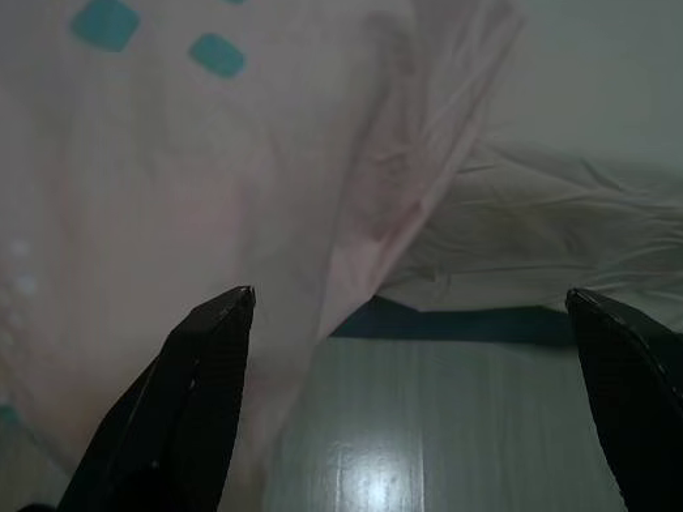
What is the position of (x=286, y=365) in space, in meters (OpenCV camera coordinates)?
(-0.029, 0.057, 0.283)

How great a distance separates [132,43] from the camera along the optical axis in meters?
0.239

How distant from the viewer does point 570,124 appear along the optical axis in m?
0.413

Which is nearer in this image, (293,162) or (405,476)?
(293,162)

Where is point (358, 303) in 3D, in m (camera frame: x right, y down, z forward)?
(0.012, 0.033, 0.371)

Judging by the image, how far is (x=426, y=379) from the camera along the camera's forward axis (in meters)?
0.788

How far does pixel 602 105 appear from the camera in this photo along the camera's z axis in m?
0.432

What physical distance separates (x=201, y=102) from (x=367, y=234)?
162 mm

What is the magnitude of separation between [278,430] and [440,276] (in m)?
0.280

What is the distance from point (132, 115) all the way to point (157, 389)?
18.7 centimetres

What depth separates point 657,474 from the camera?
0.253 feet

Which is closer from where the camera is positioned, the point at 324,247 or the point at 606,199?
the point at 324,247

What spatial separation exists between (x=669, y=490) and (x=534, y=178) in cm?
35.6

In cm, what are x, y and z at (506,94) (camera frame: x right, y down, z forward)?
(12.8, -12.6, 40.6)

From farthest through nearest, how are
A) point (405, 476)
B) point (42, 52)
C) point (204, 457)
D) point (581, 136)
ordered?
point (405, 476), point (581, 136), point (42, 52), point (204, 457)

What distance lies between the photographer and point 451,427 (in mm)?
767

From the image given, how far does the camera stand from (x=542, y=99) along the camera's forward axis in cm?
41.8

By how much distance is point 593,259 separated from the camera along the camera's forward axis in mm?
489

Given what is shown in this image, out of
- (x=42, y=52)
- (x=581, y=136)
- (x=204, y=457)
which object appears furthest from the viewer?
(x=581, y=136)

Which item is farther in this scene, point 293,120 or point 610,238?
point 610,238

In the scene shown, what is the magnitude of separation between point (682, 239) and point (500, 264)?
6.32 inches

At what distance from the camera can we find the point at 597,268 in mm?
501

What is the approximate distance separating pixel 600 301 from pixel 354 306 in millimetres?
273
